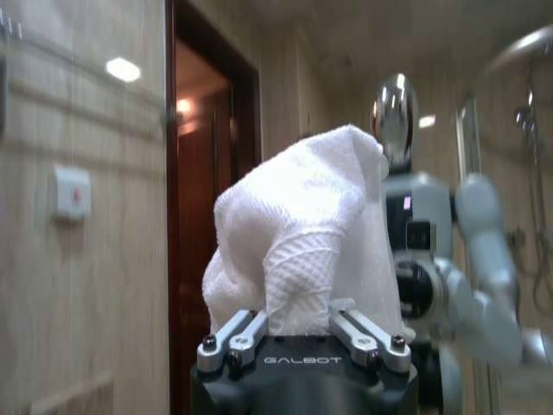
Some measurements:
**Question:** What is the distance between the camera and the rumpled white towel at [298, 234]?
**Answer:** Approximately 0.16 m.

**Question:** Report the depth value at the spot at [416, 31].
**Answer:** Estimated at 2.05 m.

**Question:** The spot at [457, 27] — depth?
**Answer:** Somewhere near 2.03 m.

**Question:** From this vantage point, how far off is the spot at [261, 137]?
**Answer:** I'd estimate 2.00 m.

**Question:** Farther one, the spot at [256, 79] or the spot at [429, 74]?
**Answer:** Farther: the spot at [429, 74]

